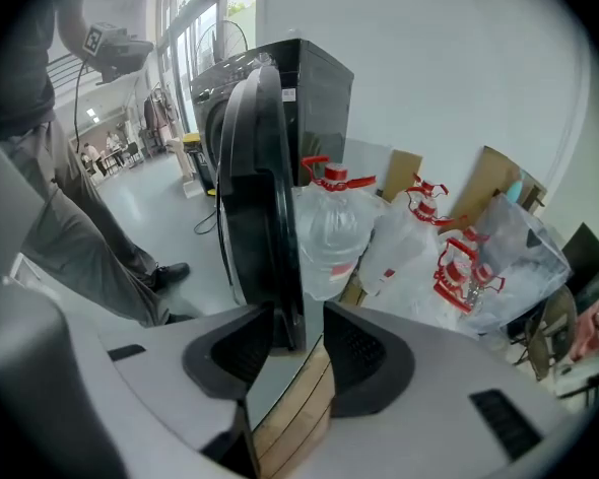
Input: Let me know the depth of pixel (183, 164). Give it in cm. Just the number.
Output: 145.0
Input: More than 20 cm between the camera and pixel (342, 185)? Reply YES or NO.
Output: YES
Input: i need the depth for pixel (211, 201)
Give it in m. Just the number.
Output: 1.235
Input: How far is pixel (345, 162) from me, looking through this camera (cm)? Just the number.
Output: 87.9
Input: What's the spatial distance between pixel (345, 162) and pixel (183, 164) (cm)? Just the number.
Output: 181.8
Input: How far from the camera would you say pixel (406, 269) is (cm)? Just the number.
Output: 46.6
